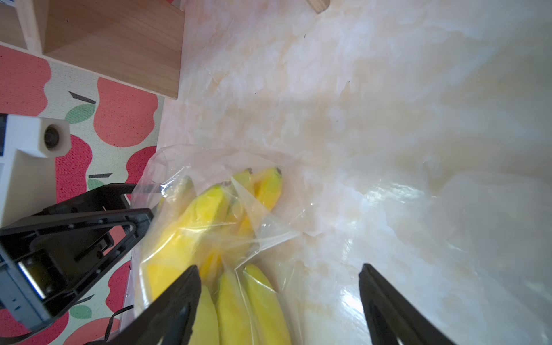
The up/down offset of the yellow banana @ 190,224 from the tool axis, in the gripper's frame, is 2.9 cm down.
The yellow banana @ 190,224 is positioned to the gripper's left.
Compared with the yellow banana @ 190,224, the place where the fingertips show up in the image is lower.
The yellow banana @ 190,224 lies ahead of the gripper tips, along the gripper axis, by 6.7 cm.
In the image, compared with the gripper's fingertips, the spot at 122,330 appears lower.
